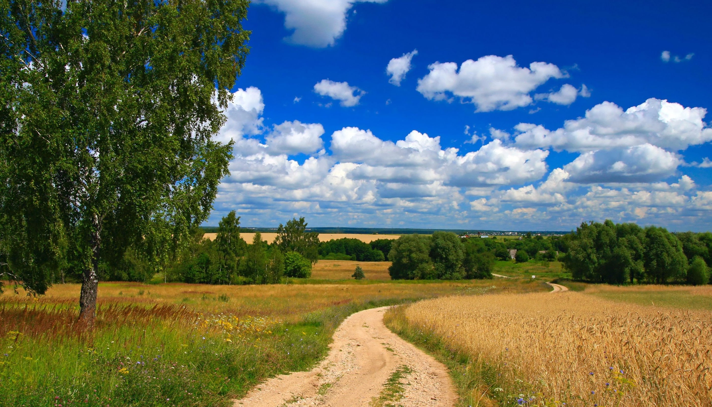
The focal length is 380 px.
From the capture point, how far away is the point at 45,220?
9688 mm

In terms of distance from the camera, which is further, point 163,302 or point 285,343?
point 163,302

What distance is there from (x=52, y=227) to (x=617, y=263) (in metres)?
79.3

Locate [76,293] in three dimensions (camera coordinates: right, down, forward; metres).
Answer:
(-22.96, 7.37, 30.88)

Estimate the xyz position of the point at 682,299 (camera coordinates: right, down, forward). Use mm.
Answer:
(34926, 10227, 40219)

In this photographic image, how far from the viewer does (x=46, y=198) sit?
9422 mm

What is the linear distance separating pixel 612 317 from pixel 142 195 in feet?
47.6

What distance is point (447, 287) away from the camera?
191 ft

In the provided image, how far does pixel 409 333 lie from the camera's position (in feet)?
53.7

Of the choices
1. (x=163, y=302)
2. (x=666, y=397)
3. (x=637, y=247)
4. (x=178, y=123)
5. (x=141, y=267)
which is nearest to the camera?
(x=666, y=397)

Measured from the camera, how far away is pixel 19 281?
12961mm

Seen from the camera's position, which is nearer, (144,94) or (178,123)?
(144,94)

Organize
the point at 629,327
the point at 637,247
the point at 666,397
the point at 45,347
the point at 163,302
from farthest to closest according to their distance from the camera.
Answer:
the point at 637,247 > the point at 163,302 > the point at 629,327 > the point at 45,347 > the point at 666,397

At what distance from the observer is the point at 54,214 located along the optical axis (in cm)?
945

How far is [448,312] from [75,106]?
1675 centimetres

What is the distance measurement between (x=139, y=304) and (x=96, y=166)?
10359 millimetres

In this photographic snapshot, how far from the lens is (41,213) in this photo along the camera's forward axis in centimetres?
958

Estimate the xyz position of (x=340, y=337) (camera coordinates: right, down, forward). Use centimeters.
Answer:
(-66, 567, 1595)

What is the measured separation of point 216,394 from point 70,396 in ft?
7.41

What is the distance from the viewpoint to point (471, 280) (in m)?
77.8

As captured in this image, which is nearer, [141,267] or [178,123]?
[178,123]

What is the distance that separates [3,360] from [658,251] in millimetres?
83288

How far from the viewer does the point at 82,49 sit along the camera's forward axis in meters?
9.86
